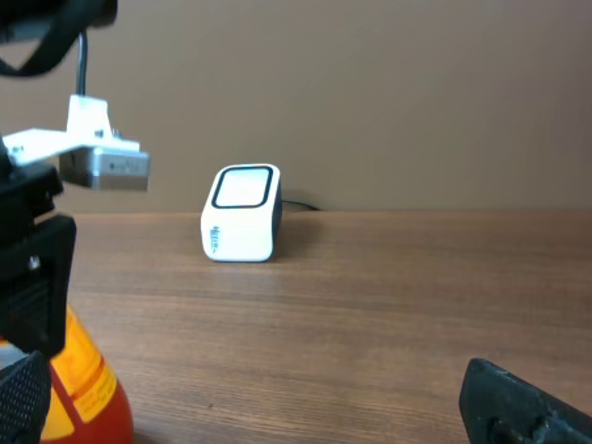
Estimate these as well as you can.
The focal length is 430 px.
As seen by the hand camera, should the hand move up or down to line up on the bottle at (89, 427)?
Down
How far past the fingertips, in the pointing direction, is the bottle at (89, 427)? (in centimetres)
10.2 centimetres
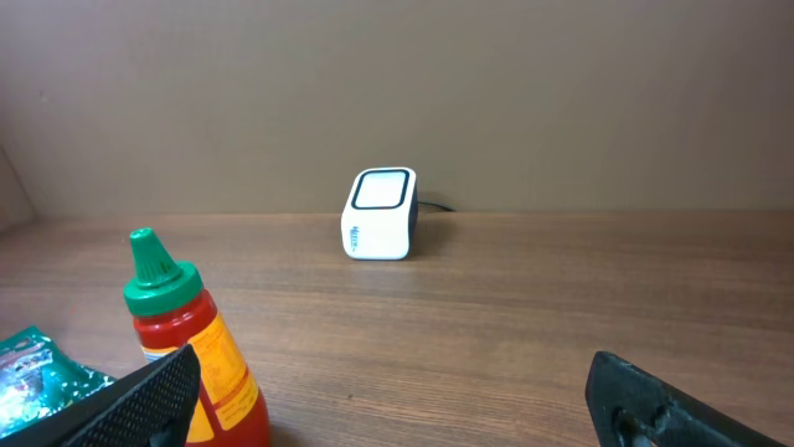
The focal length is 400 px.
As seen by the hand camera, should the hand move up or down to line up on the green packet at (45, 380)?
Down
How far past the fingertips, in the pointing direction, is the bottle at (178, 318)? (in centimetres)
10.5 centimetres
